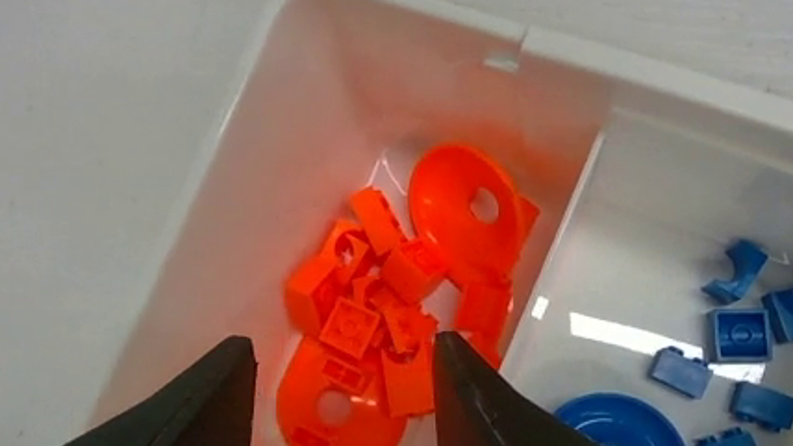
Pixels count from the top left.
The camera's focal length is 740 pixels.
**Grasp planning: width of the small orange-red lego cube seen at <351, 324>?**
0.016 metres

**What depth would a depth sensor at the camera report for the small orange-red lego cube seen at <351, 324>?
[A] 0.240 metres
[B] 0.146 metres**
[A]

